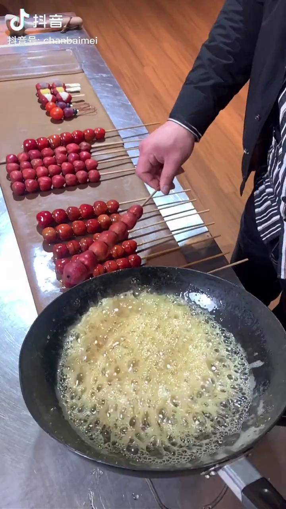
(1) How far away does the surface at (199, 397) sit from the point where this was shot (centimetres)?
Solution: 73.4 centimetres
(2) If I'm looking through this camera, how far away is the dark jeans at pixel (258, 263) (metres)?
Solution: 1.070 metres
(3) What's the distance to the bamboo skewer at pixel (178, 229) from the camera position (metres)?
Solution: 1.015 metres
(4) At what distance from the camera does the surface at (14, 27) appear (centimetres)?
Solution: 135.5 centimetres
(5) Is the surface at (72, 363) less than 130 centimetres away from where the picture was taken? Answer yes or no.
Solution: Yes
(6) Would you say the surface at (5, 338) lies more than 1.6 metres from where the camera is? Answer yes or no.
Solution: No
